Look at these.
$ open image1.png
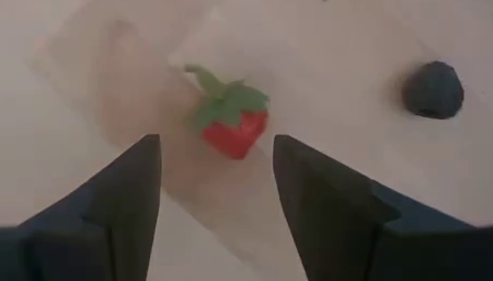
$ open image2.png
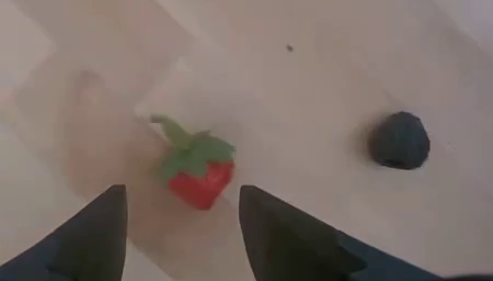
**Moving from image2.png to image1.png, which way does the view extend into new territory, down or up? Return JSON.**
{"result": "down"}

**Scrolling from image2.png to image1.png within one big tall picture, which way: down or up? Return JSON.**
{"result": "down"}

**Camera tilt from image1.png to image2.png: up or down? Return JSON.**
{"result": "up"}

